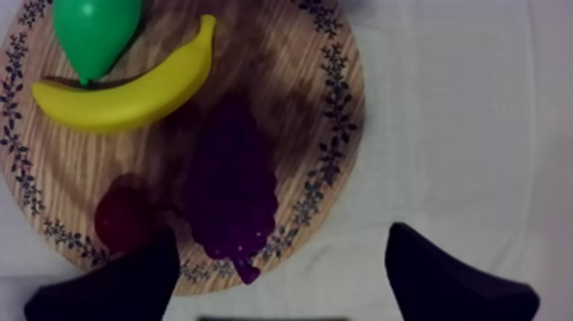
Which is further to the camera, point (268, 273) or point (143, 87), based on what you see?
point (268, 273)

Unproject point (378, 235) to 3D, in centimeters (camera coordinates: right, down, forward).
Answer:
(7.5, 6.7, 29.2)

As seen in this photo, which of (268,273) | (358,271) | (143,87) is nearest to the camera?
(143,87)

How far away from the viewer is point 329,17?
9.20 inches

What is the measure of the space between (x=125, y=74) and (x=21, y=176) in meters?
0.123

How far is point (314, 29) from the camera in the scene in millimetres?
235

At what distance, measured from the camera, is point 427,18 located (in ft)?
0.847

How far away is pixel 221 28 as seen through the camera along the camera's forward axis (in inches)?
8.84

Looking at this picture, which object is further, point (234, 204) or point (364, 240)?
point (364, 240)

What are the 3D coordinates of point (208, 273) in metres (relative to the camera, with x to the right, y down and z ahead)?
(-0.071, 0.091, 0.252)

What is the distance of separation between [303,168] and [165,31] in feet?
0.483

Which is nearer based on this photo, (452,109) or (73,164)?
(73,164)

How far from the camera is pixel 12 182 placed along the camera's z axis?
19.7 centimetres

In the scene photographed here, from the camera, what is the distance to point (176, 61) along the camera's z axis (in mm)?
198

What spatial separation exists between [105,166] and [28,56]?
0.365ft

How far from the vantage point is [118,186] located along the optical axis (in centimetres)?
22.9

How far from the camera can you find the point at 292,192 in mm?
256

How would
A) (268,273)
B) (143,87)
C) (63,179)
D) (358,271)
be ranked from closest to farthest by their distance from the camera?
(143,87), (63,179), (268,273), (358,271)

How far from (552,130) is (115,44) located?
452 millimetres

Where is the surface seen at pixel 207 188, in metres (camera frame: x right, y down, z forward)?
(-0.056, 0.017, 0.204)

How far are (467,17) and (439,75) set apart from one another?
7.1 cm

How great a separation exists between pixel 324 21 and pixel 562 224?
0.377 m

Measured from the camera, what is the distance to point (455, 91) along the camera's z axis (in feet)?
0.917
